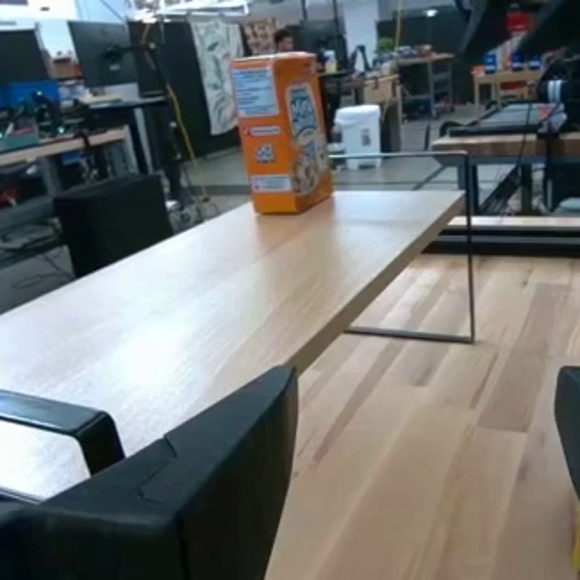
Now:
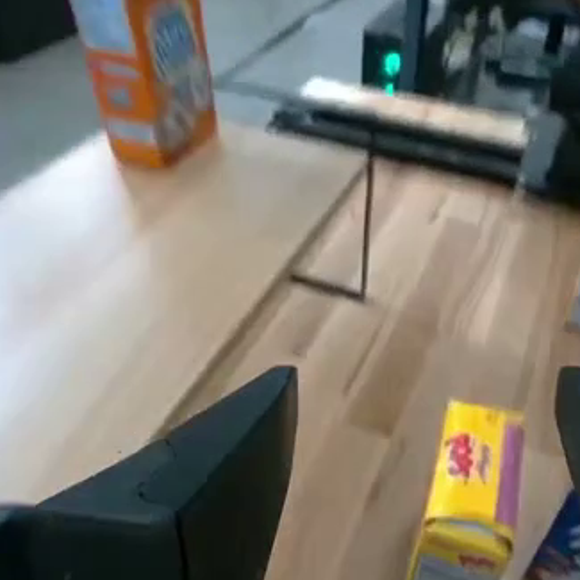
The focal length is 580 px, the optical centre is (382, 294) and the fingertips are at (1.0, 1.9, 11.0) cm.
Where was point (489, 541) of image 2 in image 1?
out of view
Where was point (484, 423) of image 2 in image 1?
out of view
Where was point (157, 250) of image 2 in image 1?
[281, 263]
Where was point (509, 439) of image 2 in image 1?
out of view
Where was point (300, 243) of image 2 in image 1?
[409, 245]
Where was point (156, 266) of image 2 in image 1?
[278, 272]
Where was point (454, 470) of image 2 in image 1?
out of view
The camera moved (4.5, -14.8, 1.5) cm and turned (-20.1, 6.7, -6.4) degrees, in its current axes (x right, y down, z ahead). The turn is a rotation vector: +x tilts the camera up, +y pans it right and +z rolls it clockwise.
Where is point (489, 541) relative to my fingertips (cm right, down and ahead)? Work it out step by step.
In image 1: out of view, so can't triangulate
Depth by eye ≈ 24.7 cm
Right of the camera = (x - centre x) * depth / focal length = (489 - 382) * 24.7 / 580 = 4.6 cm
Down from the camera = (y - centre y) * depth / focal length = (541 - 294) * 24.7 / 580 = 10.5 cm
Offset = (right, down, depth) - fingertips = (4.6, 10.5, 24.7) - (1.0, 1.9, 11.0) = (3.6, 8.6, 13.7) cm
Between the fingers? no
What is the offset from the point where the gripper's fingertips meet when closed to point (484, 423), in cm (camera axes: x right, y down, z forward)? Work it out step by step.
In image 1: out of view, so can't triangulate
Depth by eye ≈ 28.4 cm
Right of the camera = (x - centre x) * depth / focal length = (484 - 382) * 28.4 / 580 = 5.0 cm
Down from the camera = (y - centre y) * depth / focal length = (423 - 294) * 28.4 / 580 = 6.3 cm
Offset = (right, down, depth) - fingertips = (5.0, 6.3, 28.4) - (1.0, 1.9, 11.0) = (4.0, 4.4, 17.4) cm
Between the fingers? no
